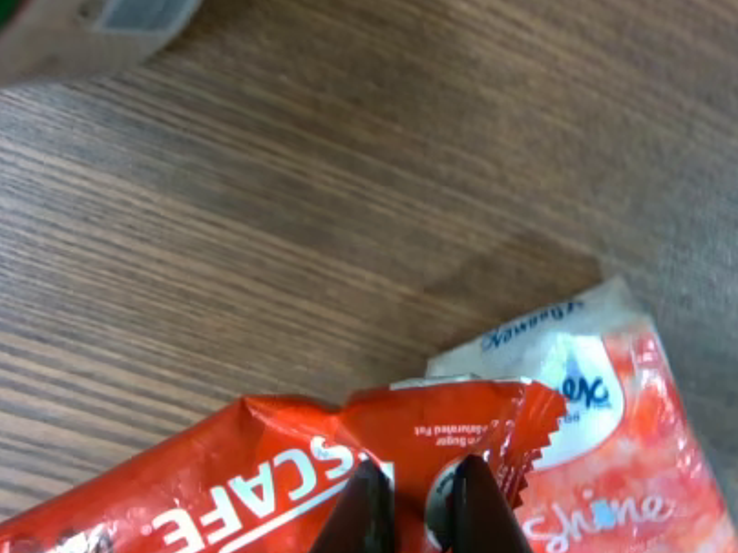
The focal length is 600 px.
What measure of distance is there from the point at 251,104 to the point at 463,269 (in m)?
0.06

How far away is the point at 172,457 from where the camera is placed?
9.9 cm

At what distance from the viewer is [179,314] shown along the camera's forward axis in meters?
0.15

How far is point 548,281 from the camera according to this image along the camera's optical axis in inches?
5.50

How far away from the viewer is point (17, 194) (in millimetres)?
138

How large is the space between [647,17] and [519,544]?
108 millimetres

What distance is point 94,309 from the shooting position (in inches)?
5.80

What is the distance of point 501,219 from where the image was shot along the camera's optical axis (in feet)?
0.44

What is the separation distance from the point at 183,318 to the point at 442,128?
76 mm

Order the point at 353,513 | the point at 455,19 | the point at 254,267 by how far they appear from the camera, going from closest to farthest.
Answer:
the point at 353,513, the point at 455,19, the point at 254,267

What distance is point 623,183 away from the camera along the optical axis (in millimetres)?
130

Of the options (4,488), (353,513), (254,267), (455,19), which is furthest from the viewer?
(4,488)

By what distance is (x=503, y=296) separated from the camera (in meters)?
0.14

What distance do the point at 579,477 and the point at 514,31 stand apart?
95 mm

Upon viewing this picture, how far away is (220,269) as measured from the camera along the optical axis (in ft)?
0.47

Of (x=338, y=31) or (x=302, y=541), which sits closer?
(x=302, y=541)

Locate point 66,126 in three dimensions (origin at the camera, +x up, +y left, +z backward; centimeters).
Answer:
(3.2, 6.4, -13.2)

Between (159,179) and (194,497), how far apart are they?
0.07m

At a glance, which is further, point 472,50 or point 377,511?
point 472,50

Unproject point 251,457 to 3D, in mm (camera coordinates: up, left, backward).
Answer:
(-28, 18, -95)

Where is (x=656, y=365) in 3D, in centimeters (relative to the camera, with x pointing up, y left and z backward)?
(-1.8, -5.7, -11.1)

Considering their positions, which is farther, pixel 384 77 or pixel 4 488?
pixel 4 488
